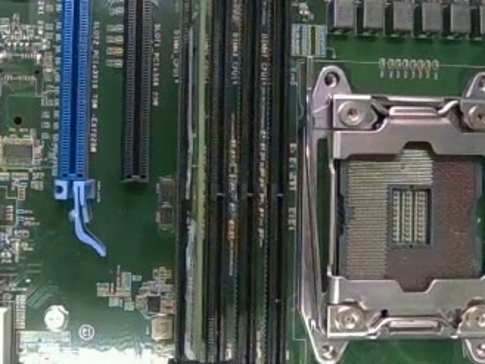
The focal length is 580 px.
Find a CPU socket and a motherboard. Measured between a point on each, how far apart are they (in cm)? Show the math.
CPU socket: at (409, 198), depth ≈ 20.3 cm
Motherboard: at (100, 95), depth ≈ 20.0 cm
Gap across the image ≈ 11.4 cm
Depth gap = 20.3 - 20.0 = 0.3 cm
Total distance = sqrt(gap across the image^2 + depth gap^2) = sqrt(11.4^2 + 0.3^2) = 11.4 cm
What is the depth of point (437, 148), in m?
0.200
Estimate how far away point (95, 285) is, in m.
0.198
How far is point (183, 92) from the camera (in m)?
0.202
